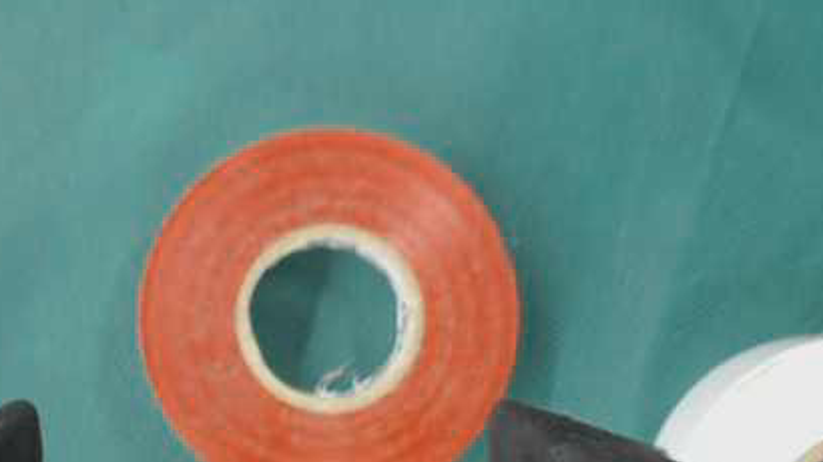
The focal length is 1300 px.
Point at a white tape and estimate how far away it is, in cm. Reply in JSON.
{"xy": [793, 404], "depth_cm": 25.0}
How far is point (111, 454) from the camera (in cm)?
26.1
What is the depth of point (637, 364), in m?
0.27
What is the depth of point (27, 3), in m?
0.25
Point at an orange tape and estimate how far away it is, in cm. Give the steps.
Position in the image: (342, 189)
Edges: (139, 319), (518, 319)
Span in the image = 518 - 139 = 379 px
True span ≈ 7.1 cm
Depth = focal length · true span / span in the image = 1300 · 7.1 / 379 = 24.4 cm
